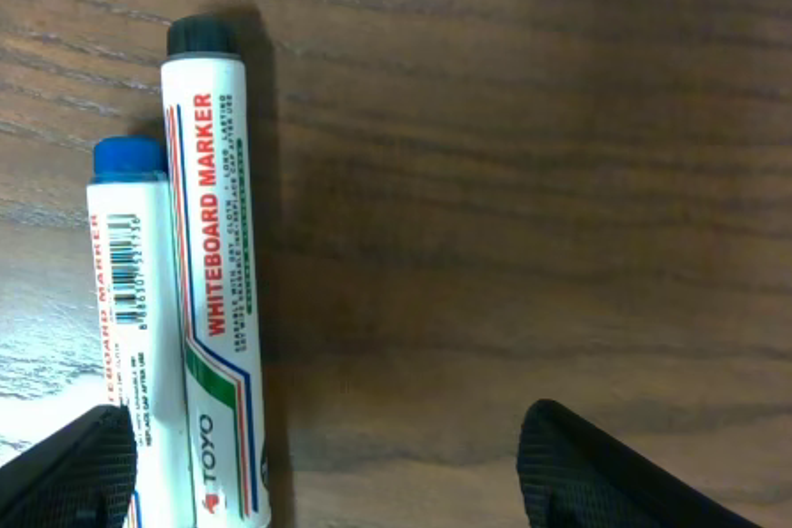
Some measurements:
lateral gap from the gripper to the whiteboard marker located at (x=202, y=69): Left: 2 cm
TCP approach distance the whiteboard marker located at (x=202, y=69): 4 cm
